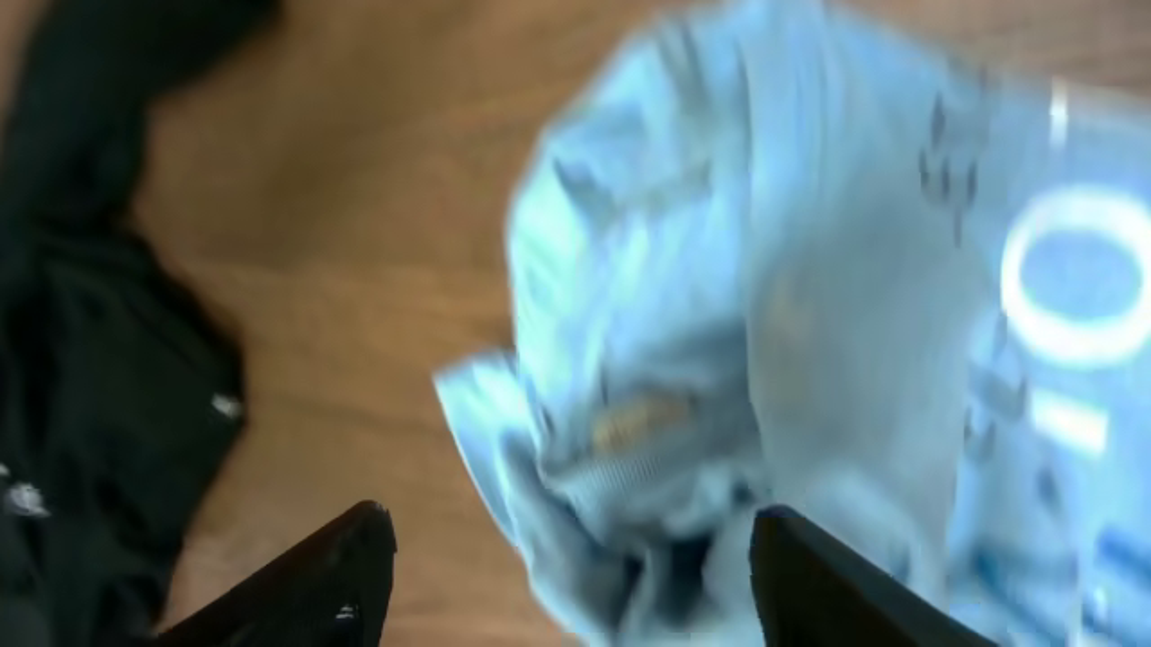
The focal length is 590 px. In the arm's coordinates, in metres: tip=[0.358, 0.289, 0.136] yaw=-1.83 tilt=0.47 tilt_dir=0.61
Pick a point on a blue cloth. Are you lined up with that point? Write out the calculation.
Blue cloth: pixel (788, 173)
Spot straight below the gripper: (692, 383)
Gap right in the picture ~ 0.027 m
Gap up in the picture ~ 0.068 m
Picture right, in the arm's axes = (cos(yaw), sin(yaw)) = (cos(-1.83), sin(-1.83)) = (-0.256, -0.967)
Picture up, in the arm's axes = (-sin(yaw), cos(yaw)) = (0.967, -0.256)
Move = gap right * picture right + gap up * picture up = 0.027 * (-0.256, -0.967) + 0.068 * (0.967, -0.256) = (0.059, -0.044) m
Target = tip + move = (0.358, 0.289) + (0.059, -0.044) = (0.417, 0.245) m
Distance to move = sqrt(0.059**2 + (-0.044)**2) = 0.074 m
Lined up (within 0.02 m)? 0.074 >= 0.02, so no
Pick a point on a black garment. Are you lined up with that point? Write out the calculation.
Black garment: pixel (121, 396)
Spot straight below the gripper: (692, 383)
Gap right in the picture ~ -0.335 m
Gap up in the picture ~ -0.042 m
Picture right, in the arm's axes = (cos(yaw), sin(yaw)) = (cos(-1.83), sin(-1.83)) = (-0.256, -0.967)
Picture up, in the arm's axes = (-sin(yaw), cos(yaw)) = (0.967, -0.256)
Move = gap right * picture right + gap up * picture up = -0.335 * (-0.256, -0.967) + (-0.042) * (0.967, -0.256) = (0.045, 0.335) m
Target = tip + move = (0.358, 0.289) + (0.045, 0.335) = (0.403, 0.624) m
Distance to move = sqrt(0.045**2 + 0.335**2) = 0.338 m
Lined up (within 0.02 m)? 0.338 >= 0.02, so no
